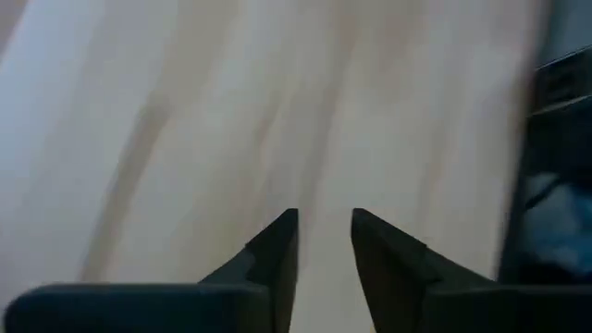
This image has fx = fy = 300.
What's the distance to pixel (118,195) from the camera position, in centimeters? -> 20.1
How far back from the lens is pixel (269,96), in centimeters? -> 22.2
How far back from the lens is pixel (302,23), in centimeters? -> 23.1
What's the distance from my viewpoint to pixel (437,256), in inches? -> 2.7
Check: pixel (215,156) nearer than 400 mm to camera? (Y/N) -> Y
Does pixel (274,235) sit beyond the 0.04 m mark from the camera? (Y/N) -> Y
